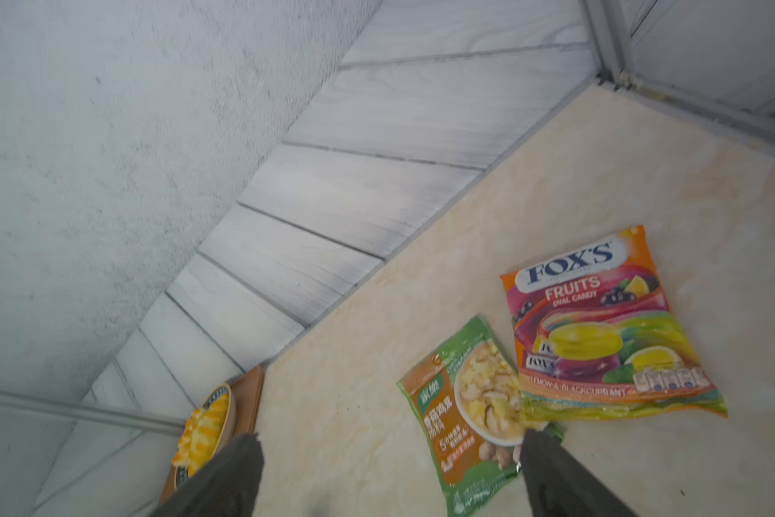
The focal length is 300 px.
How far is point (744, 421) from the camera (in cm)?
19.2
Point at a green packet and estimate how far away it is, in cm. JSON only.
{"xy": [472, 420], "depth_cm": 29.7}
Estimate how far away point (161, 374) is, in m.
0.722
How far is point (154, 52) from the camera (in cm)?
38.5
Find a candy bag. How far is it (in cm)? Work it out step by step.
Position in the image: (611, 323)
Edges: (566, 253), (627, 417)
Apparent span = √((627 − 566)² + (417 − 253)²) = 175 px
True span ≈ 14.0 cm
Depth = focal length × true span / apparent span = 300 × 14.0 / 175 = 24.0 cm
